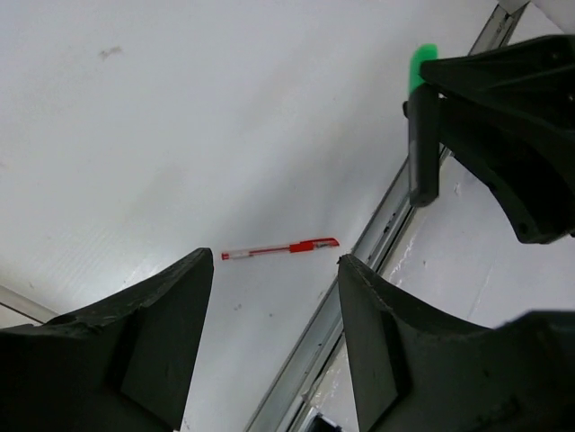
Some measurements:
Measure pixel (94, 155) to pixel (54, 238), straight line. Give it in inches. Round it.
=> 4
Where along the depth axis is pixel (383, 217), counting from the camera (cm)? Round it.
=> 49
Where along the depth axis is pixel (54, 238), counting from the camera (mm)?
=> 367
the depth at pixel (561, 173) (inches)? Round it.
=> 7
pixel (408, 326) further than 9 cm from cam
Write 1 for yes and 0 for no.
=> 0
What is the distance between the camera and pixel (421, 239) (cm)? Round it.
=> 50
